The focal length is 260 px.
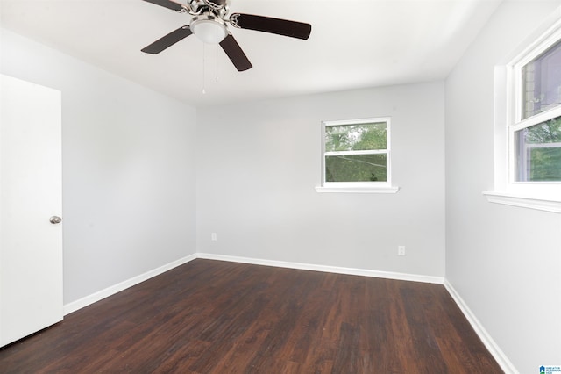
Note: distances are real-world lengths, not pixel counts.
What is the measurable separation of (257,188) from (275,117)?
1110 mm

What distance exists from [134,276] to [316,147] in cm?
291

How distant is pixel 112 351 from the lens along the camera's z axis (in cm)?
193

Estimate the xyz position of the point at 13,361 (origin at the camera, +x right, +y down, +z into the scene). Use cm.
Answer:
(-192, 125, 184)

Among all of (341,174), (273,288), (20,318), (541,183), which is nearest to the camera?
(541,183)

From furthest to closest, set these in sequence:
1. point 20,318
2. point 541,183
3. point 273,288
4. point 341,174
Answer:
point 341,174, point 273,288, point 20,318, point 541,183

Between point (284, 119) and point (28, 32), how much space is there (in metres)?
2.74

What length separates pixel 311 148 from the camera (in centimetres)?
365

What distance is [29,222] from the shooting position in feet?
7.00

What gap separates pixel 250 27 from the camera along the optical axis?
5.08 feet

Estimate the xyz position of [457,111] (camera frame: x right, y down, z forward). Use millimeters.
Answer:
(1825, -775, 2645)

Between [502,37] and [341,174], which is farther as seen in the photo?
[341,174]

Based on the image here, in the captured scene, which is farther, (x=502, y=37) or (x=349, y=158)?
(x=349, y=158)

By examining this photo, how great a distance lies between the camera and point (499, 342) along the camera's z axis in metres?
1.78

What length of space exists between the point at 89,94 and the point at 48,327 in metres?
2.25

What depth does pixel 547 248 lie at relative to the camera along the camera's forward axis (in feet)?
4.27

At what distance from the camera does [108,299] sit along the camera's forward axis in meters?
2.78

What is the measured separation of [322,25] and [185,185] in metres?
3.06

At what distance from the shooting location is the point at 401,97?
3260 mm

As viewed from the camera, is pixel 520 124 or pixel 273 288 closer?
pixel 520 124

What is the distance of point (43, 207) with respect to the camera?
7.29ft

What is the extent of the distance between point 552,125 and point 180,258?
4250 millimetres

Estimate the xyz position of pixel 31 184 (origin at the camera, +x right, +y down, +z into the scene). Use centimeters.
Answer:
(-209, -2, 215)
